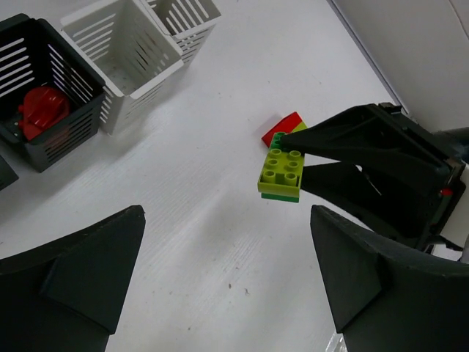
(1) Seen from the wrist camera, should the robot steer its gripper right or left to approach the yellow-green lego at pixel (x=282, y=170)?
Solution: right
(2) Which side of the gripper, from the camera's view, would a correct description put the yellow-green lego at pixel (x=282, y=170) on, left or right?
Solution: right
